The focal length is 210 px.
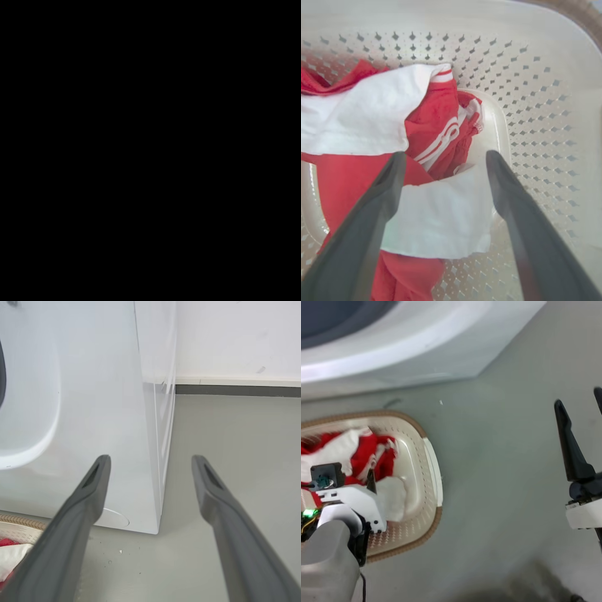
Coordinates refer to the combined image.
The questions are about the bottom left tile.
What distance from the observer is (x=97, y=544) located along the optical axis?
47.7cm

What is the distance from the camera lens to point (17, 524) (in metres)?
0.368

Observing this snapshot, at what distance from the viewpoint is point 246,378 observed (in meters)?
0.758

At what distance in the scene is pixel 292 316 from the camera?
1.958 ft

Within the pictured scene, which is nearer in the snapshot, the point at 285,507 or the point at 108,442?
the point at 108,442

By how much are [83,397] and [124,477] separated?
0.448 ft

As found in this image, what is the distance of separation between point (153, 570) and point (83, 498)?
0.422 meters

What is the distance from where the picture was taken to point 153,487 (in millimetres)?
312

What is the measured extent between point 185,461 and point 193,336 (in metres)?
0.427

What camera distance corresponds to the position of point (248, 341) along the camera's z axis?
0.669 m

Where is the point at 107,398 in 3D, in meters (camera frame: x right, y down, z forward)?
(-0.041, -0.050, 0.194)

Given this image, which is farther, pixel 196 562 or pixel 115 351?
pixel 196 562

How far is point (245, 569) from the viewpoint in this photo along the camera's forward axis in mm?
60

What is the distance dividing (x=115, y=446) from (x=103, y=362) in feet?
0.340

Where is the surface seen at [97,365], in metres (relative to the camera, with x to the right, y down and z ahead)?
(-0.044, -0.071, 0.169)

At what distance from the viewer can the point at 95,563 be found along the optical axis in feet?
1.471

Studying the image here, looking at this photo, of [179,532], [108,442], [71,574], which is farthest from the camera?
[179,532]
